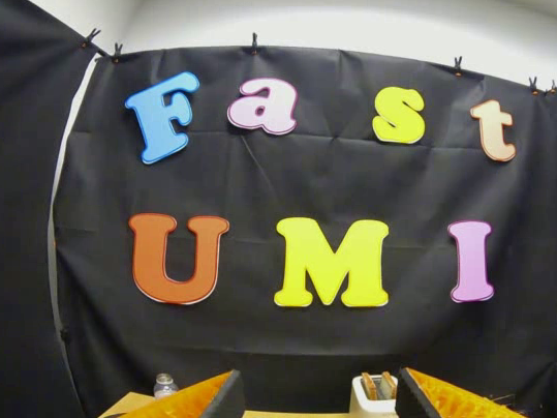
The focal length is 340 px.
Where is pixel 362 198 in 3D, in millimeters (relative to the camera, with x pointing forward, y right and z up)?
(977, 252, 39)

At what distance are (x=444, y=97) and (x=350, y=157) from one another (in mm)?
453

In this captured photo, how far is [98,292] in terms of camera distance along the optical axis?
2.957 feet

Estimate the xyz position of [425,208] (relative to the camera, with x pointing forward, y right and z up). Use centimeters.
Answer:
(94.2, 44.8, 0.7)

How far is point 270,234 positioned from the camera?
0.97 meters

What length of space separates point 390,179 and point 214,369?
853 millimetres

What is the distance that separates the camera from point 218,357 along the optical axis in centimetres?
87.8

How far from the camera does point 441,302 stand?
2.801 ft

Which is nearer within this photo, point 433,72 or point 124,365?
point 124,365

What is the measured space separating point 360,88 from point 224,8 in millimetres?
804

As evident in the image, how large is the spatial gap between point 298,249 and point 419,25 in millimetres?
1213

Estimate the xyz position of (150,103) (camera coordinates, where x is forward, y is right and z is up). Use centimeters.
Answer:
(103.6, -45.5, 41.3)

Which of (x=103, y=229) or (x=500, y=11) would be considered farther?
(x=500, y=11)

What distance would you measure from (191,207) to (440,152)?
0.81m

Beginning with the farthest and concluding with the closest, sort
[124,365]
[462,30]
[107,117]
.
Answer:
[462,30] → [107,117] → [124,365]

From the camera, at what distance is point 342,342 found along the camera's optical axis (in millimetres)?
882

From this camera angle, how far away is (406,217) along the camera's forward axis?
95.3 centimetres

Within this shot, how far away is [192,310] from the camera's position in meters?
0.92

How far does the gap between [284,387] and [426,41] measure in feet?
5.11

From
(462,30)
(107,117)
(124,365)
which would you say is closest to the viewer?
(124,365)

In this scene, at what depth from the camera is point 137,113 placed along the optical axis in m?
1.03

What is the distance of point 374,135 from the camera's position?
3.284ft

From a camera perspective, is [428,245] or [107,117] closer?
[428,245]
